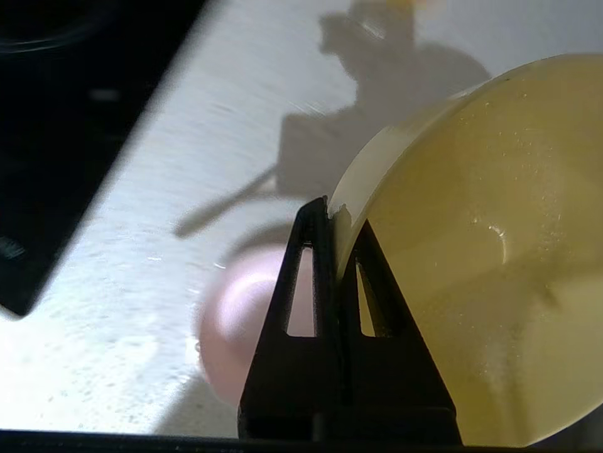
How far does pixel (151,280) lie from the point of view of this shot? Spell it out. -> three hundred sixteen millimetres
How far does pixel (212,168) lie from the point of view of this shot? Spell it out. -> three hundred nineteen millimetres
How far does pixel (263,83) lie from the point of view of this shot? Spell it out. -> three hundred twenty-one millimetres
